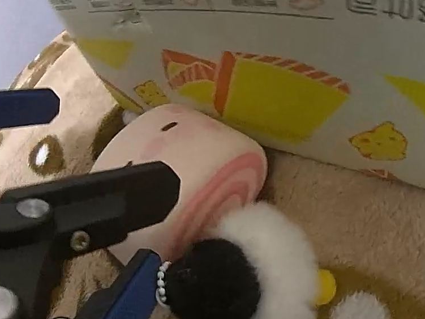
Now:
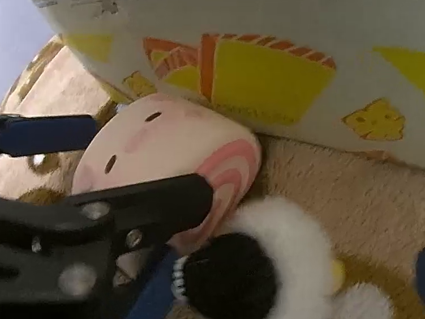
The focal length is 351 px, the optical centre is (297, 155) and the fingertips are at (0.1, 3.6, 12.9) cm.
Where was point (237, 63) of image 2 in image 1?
[254, 81]
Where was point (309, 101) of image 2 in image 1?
[320, 121]
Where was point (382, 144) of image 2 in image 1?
[384, 163]
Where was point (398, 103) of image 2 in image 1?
[402, 127]
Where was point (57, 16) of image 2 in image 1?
[74, 20]
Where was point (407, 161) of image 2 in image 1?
[406, 179]
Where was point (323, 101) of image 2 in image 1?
[333, 122]
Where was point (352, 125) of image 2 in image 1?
[357, 145]
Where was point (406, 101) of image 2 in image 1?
[411, 125]
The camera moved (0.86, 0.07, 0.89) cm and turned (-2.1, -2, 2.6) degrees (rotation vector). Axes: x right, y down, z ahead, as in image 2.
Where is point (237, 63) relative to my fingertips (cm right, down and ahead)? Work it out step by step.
Match in image 1: (254, 81)
Lens distortion: small
Corrected for the turn = (254, 81) rotated by (2.1, 2, -2.6) degrees = (262, 70)
Parallax in x = 262 - 237 = 25 px
Pixels from centre = 262 - 297 = -35 px
Depth = (focal length × move right - pixels from centre × move ahead) / parallax = (351 × 0.86 - (-35) × 0.89) / 25 = (301.86 - (-31.15)) / 25 = 333.01 / 25 = 13.3 cm
Right of the camera ≈ -2.4 cm
Down from the camera ≈ -3.6 cm
From the fingertips = (right, down, depth) - fingertips = (-2.4, -3.6, 13.3) - (0.1, 3.6, 12.9) = (-2.5, -7.2, 0.4) cm
If I closed now, would that point be between the fingertips? no
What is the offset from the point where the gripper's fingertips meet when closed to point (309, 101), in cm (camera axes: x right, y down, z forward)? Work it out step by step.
Match in image 1: (320, 121)
Lens distortion: small
Corrected for the turn = (320, 121) rotated by (2.1, 2, -2.6) degrees = (331, 107)
Parallax in x = 331 - 309 = 22 px
Pixels from centre = 331 - 297 = 34 px
Depth = (focal length × move right - pixels from centre × move ahead) / parallax = (351 × 0.86 - 34 × 0.89) / 22 = (301.86 - 30.26) / 22 = 271.6 / 22 = 12.3 cm
Right of the camera = (x - centre x) × depth / focal length = (309 - 297) × 12.3 / 351 = 0.4 cm
Down from the camera = (y - centre y) × depth / focal length = (101 - 155) × 12.3 / 351 = -1.9 cm
From the fingertips = (right, down, depth) - fingertips = (0.4, -1.9, 12.3) - (0.1, 3.6, 12.9) = (0.3, -5.5, -0.6) cm
If I closed now, would that point be between the fingertips? no
